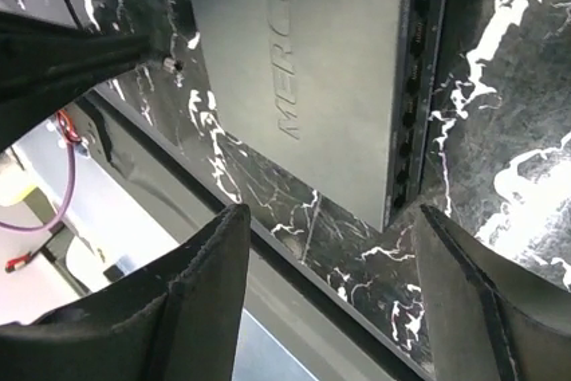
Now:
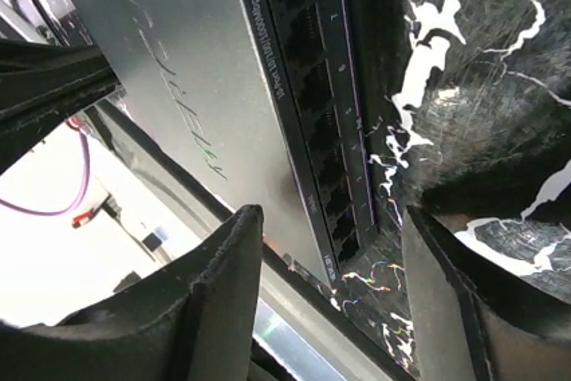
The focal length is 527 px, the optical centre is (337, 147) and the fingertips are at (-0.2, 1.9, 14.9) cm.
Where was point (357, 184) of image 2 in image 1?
[418, 136]
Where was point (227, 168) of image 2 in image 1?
[304, 127]
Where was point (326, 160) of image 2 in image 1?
[411, 103]
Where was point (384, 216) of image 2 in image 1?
[429, 172]
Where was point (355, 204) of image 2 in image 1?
[413, 156]
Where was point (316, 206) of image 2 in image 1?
[395, 142]
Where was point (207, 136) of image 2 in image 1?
[294, 95]
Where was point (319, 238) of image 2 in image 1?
[389, 175]
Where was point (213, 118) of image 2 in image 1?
[311, 74]
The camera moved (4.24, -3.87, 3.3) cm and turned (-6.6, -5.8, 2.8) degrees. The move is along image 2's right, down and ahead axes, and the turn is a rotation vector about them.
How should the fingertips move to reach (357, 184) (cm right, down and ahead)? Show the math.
In image 1: (418, 136)
Lens distortion: small
Without the rotation = (418, 136) rotated by (6.6, 5.8, -2.8) degrees = (473, 69)
Parallax in x = 473 - 357 = 116 px
Pixels from centre = 473 - 337 = 136 px
Depth = (focal length * move right - pixels from centre * move ahead) / parallax = (527 * 4.24 - 136 * 3.3) / 116 = (2234.48 - 448.8) / 116 = 1785.68 / 116 = 15.4 cm
Right of the camera = (x - centre x) * depth / focal length = (357 - 337) * 15.4 / 527 = 0.6 cm
Down from the camera = (y - centre y) * depth / focal length = (184 - 147) * 15.4 / 527 = 1.1 cm
Offset = (right, down, depth) - fingertips = (0.6, 1.1, 15.4) - (-0.2, 1.9, 14.9) = (0.8, -0.8, 0.5) cm
Between the fingers? maybe
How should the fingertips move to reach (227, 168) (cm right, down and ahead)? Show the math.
In image 1: (304, 127)
Lens distortion: small
Without the rotation = (304, 127) rotated by (6.6, 5.8, -2.8) degrees = (355, 66)
Parallax in x = 355 - 227 = 128 px
Pixels from centre = 355 - 337 = 18 px
Depth = (focal length * move right - pixels from centre * move ahead) / parallax = (527 * 4.24 - 18 * 3.3) / 128 = (2234.48 - 59.4) / 128 = 2175.08 / 128 = 17.0 cm
Right of the camera = (x - centre x) * depth / focal length = (227 - 337) * 17.0 / 527 = -3.5 cm
Down from the camera = (y - centre y) * depth / focal length = (168 - 147) * 17.0 / 527 = 0.7 cm
Offset = (right, down, depth) - fingertips = (-3.5, 0.7, 17.0) - (-0.2, 1.9, 14.9) = (-3.3, -1.2, 2.1) cm
Between the fingers? no
